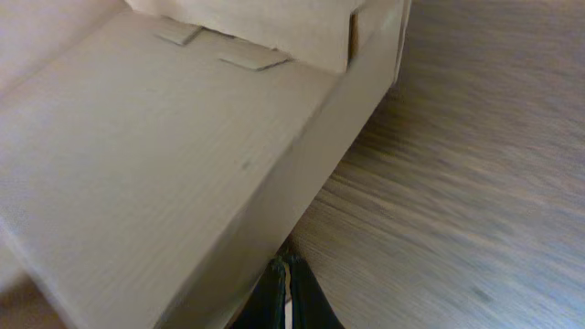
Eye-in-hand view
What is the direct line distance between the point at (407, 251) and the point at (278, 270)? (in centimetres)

Roughly 7.9 cm.

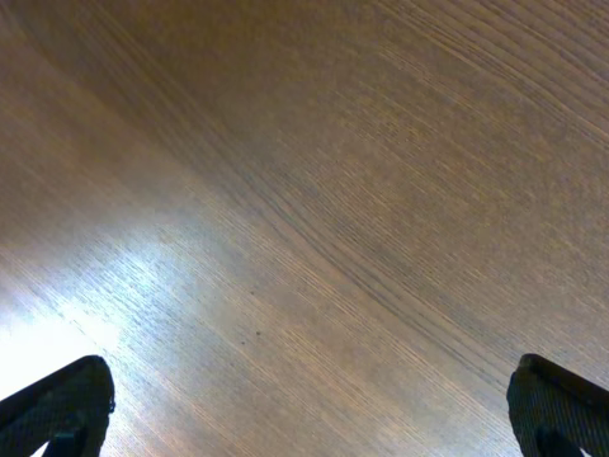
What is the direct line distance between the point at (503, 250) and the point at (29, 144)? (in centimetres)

Roughly 40.7 cm.

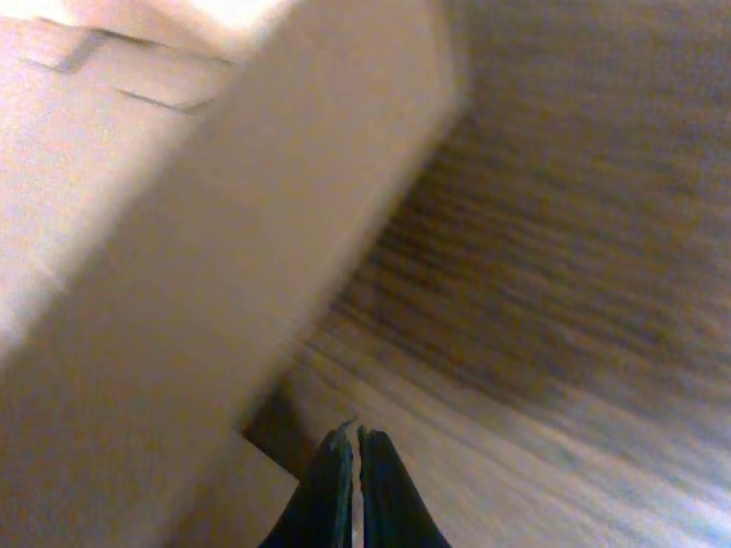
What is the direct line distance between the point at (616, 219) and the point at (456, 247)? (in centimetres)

Roughly 3.1 cm.

